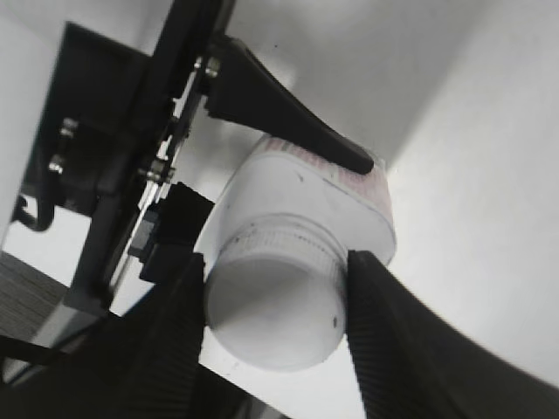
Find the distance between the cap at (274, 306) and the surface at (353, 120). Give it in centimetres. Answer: 13.1 centimetres
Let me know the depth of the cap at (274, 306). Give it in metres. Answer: 0.107 metres
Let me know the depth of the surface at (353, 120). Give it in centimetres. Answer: 21.4 centimetres
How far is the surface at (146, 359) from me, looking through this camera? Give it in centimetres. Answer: 7.1 centimetres
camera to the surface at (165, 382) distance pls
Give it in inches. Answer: 3.1 inches
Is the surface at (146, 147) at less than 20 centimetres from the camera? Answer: Yes
